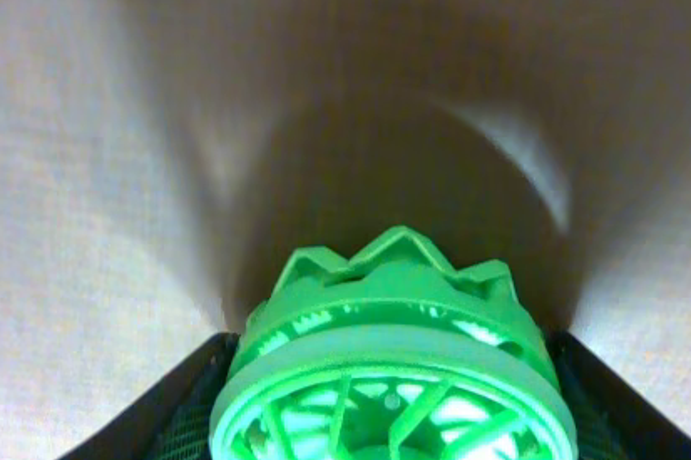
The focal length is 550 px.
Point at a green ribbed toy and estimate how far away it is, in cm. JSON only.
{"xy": [395, 377], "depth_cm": 6.4}
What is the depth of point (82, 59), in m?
0.069
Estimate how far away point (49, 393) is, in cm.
11.1
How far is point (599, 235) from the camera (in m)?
0.081
